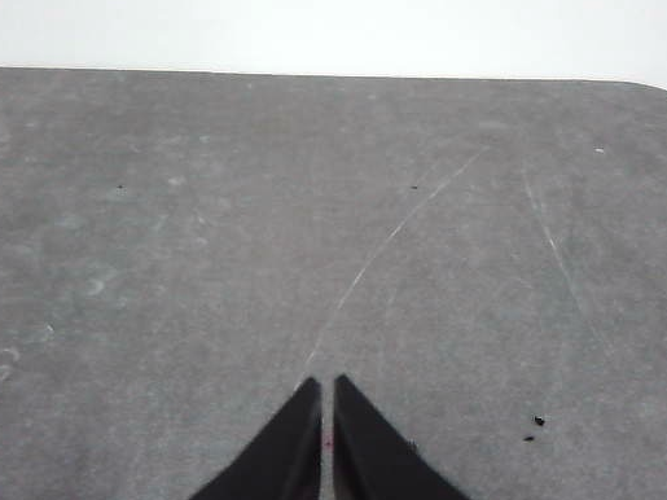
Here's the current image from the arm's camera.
camera-to-point at [60, 257] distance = 35.5 centimeters
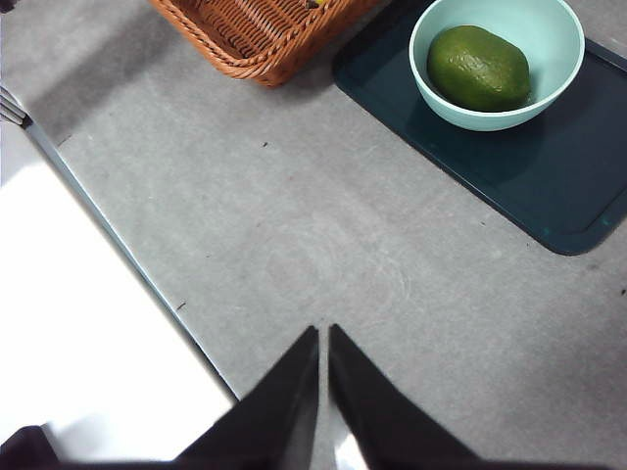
camera-to-point at [475, 175] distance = 34.8 centimeters
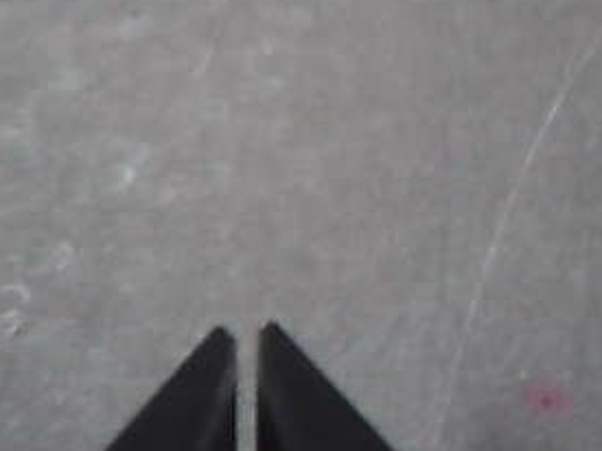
camera-to-point at [535, 1] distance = 40.2 centimeters
